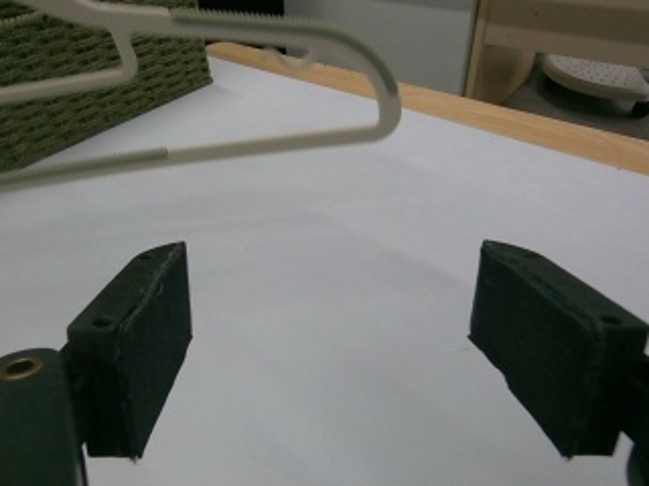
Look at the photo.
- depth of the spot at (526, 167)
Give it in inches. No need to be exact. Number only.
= 14
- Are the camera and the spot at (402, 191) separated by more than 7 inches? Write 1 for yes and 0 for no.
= 1
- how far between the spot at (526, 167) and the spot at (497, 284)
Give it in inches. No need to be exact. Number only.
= 12
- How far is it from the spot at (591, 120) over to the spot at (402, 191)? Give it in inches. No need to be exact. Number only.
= 62
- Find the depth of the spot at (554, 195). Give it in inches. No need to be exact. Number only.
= 13
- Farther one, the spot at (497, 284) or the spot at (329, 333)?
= spot at (329, 333)
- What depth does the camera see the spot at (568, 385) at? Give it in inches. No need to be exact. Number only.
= 3
